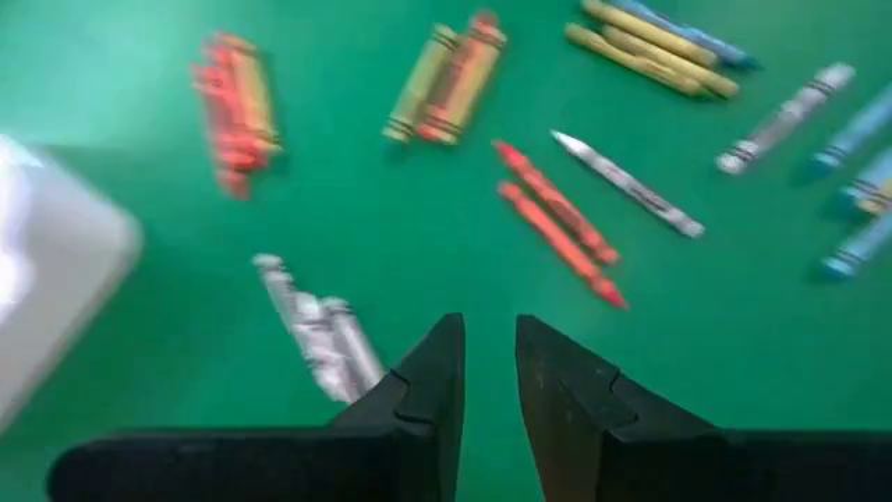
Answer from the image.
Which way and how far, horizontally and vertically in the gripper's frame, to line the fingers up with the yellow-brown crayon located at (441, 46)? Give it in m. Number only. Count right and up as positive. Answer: (-0.016, 0.081)
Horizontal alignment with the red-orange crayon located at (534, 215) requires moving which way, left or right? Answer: right
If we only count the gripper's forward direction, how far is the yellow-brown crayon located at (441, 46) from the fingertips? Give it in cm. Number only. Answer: 20.5
